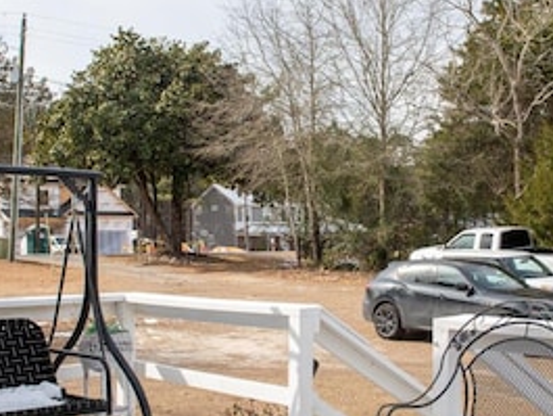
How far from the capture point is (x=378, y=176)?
23.4 metres

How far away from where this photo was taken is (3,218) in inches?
1495

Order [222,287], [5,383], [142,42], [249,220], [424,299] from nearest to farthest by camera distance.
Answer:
[5,383]
[424,299]
[222,287]
[142,42]
[249,220]

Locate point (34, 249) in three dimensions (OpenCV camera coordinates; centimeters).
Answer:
(-936, 163, 3490)

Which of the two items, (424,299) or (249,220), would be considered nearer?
(424,299)

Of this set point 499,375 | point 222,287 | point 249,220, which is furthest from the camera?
point 249,220

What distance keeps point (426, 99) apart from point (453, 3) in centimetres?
275

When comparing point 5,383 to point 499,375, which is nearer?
point 499,375

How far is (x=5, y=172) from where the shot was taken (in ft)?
12.9

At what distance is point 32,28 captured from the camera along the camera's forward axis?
2890 cm

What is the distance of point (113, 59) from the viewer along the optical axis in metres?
29.5

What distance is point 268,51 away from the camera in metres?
25.0

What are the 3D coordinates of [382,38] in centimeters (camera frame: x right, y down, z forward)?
(278, -439, 2303)

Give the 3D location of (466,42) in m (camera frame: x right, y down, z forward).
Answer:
(5.22, -4.52, 24.17)

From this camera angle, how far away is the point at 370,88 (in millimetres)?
23293

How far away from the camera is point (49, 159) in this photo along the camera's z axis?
31.9m

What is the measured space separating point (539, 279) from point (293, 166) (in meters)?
12.3

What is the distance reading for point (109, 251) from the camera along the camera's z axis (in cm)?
3704

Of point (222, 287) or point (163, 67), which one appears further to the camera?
point (163, 67)

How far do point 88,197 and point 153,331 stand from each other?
32.0ft

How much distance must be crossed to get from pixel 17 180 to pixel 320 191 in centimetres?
1051

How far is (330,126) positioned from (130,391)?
1935 centimetres

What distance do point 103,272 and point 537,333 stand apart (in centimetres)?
2469
